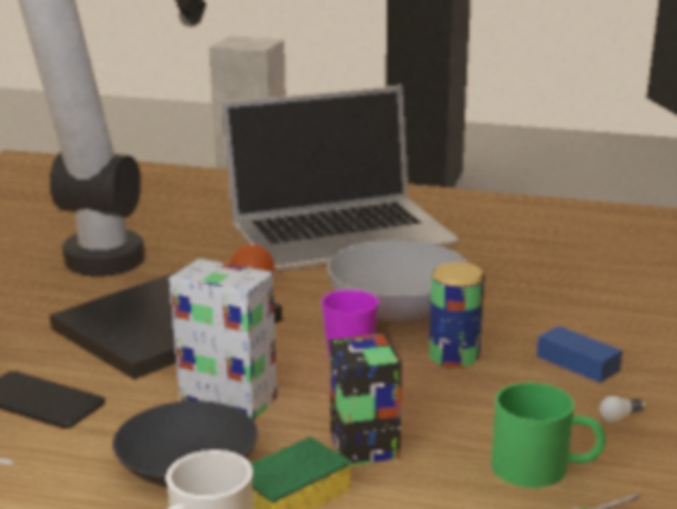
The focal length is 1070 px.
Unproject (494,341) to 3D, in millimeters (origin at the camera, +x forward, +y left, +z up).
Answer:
(1416, -209, -116)

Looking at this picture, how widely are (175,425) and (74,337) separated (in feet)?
0.945

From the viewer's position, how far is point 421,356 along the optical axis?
1378mm

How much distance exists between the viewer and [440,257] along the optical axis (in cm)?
155.6

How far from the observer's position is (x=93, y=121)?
153.9cm

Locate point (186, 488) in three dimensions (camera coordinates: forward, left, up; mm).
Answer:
(1016, 146, -224)

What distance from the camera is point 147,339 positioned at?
4.516 feet

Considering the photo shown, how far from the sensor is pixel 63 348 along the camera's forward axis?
4.619ft

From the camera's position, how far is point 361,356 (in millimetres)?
1120

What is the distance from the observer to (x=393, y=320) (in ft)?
4.729

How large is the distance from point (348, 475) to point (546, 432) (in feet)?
0.684

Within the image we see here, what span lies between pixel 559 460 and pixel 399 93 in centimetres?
91.8

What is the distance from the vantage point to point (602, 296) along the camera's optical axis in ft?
5.075

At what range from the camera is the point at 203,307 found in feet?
3.939

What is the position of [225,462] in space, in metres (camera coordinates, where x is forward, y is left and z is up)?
(1.017, 0.108, -0.199)
